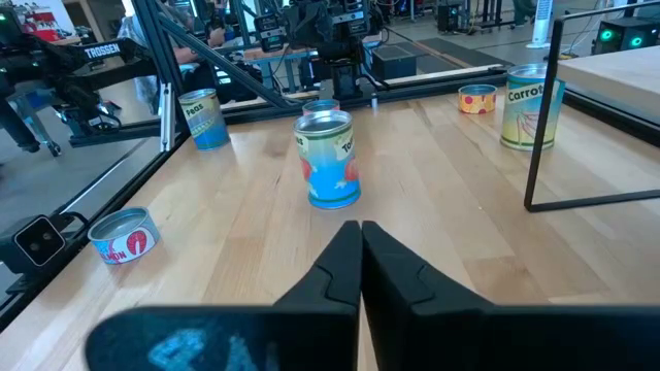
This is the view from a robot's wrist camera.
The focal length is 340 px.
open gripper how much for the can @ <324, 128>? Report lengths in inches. 2.3 in
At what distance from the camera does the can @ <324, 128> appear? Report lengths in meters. 0.365 m
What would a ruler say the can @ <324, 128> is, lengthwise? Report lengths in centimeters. 11.5 cm
